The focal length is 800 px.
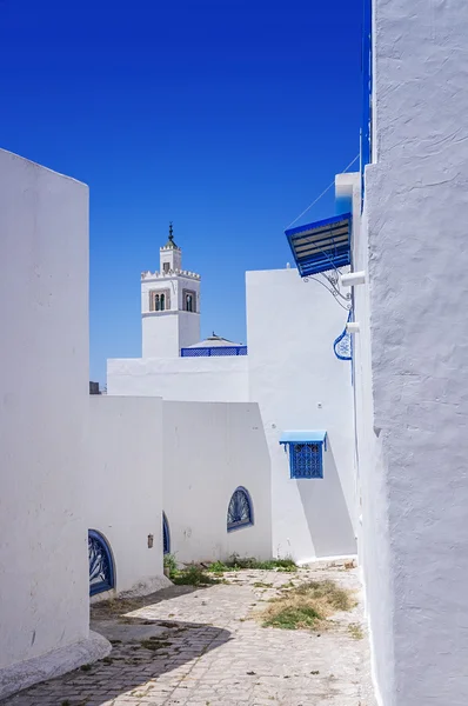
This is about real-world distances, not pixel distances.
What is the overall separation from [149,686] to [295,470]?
957cm

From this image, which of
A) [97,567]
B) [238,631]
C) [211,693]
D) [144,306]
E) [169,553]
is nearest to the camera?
[211,693]

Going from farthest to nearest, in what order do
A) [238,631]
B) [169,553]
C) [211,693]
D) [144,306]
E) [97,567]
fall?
[144,306] > [169,553] > [97,567] > [238,631] > [211,693]

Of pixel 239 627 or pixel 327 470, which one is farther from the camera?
pixel 327 470

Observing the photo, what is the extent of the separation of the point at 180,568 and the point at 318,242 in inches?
220

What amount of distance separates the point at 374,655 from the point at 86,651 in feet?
8.75

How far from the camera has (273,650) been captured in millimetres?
7137

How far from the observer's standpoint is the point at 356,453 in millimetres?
12977

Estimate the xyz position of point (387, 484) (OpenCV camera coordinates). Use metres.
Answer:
(0.75, 0.64, 3.94)

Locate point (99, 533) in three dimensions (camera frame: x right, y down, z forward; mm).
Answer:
(-1658, 2223, 9875)

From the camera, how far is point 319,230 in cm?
1102

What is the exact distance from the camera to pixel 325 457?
15.4m

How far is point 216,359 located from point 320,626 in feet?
31.5

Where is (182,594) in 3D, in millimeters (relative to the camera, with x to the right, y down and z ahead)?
(-662, 3129, 10383)

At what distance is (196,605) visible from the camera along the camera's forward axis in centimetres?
957

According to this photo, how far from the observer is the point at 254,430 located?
15.6 m

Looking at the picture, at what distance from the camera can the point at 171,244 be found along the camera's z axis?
45.8 metres

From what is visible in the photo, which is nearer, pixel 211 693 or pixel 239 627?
pixel 211 693

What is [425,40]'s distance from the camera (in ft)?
13.4

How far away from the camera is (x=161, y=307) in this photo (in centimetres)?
4350

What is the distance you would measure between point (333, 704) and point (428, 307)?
3.07 m

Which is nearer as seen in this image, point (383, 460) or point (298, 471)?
point (383, 460)

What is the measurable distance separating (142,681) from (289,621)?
92.5 inches
